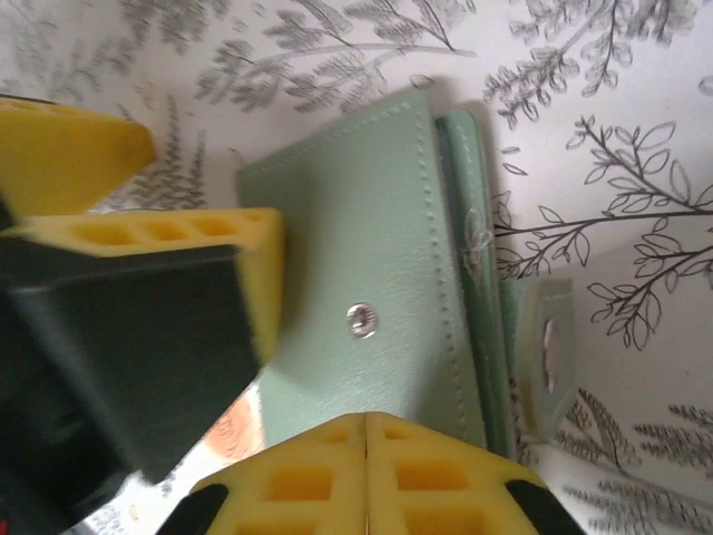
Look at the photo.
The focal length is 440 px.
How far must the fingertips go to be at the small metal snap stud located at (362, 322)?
about 27 millimeters
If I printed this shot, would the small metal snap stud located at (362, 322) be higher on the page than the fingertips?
yes
